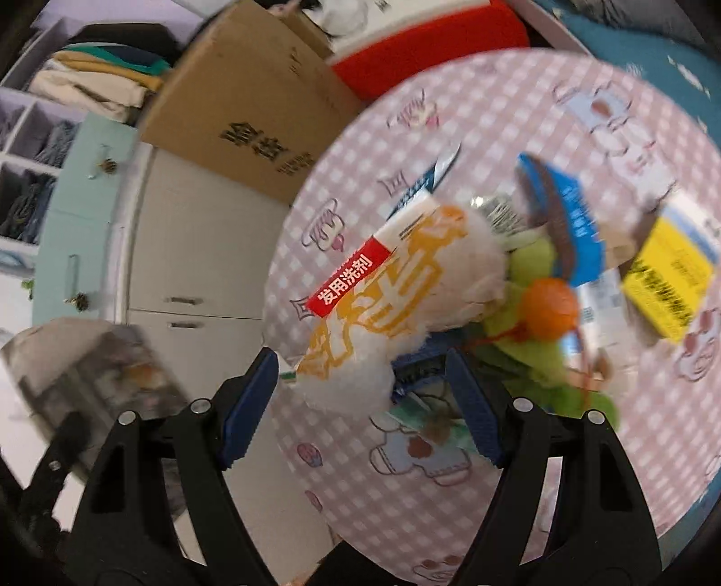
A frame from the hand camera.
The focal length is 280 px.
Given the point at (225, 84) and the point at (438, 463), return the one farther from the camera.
The point at (225, 84).
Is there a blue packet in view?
Yes.
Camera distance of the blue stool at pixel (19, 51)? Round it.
No blue stool in view, so I can't say.
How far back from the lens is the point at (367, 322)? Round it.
About 14 centimeters.
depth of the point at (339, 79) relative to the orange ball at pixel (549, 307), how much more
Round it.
About 73 centimeters.
